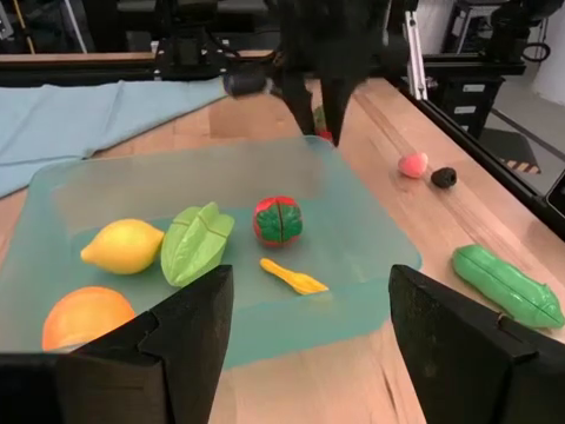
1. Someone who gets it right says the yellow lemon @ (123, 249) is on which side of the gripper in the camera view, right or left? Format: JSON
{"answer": "left"}
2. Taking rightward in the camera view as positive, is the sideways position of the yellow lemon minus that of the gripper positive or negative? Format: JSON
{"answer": "negative"}
